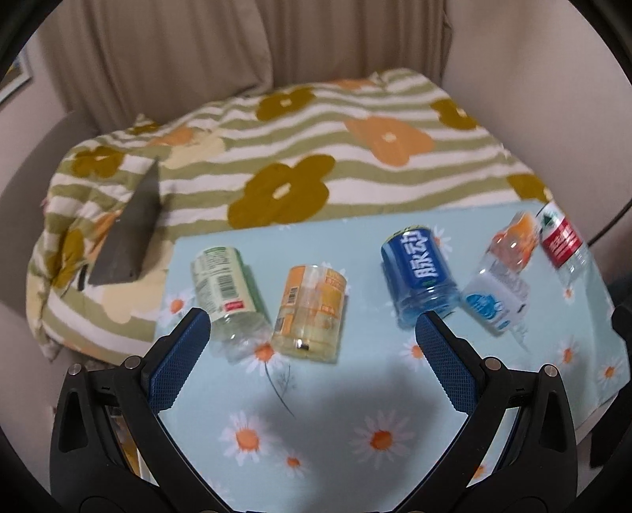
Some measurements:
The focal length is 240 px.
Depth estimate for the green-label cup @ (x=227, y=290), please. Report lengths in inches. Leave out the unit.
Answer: 8.4
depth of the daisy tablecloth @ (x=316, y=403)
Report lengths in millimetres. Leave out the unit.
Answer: 200
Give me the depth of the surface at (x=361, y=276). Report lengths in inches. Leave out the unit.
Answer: 10.8
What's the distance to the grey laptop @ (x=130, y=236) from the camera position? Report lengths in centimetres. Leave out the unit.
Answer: 45.5
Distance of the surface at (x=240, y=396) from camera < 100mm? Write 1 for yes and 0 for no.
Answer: 0
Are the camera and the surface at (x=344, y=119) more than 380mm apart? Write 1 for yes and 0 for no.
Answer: 1
